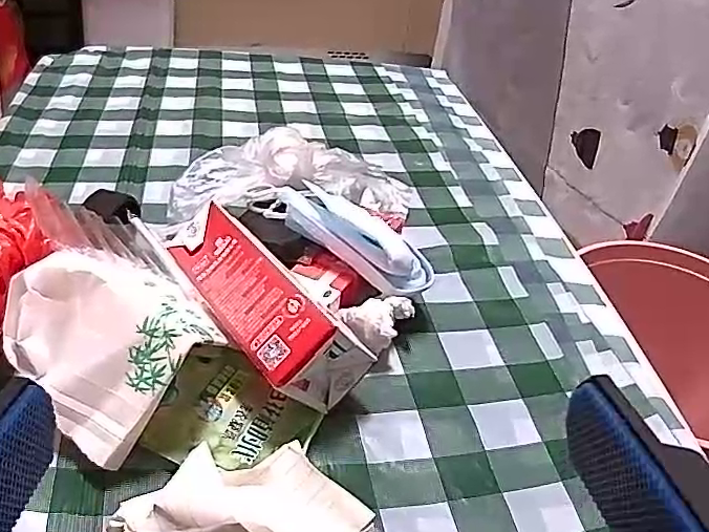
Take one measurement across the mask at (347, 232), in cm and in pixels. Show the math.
Physical size ≈ 10.5 cm
Opposite edges: (286, 188), (427, 290)
Size in pixels = √((427 − 286)² + (290 − 188)²) = 174 px
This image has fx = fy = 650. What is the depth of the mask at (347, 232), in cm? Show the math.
Depth = focal length × physical size / size in pixels = 650 × 10.5 / 174 = 39.2 cm
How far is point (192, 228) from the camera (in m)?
0.349
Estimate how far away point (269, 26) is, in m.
1.452
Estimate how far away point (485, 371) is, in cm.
34.8
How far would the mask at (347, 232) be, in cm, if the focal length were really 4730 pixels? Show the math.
Depth = focal length × physical size / size in pixels = 4730 × 10.5 / 174 = 285.4 cm
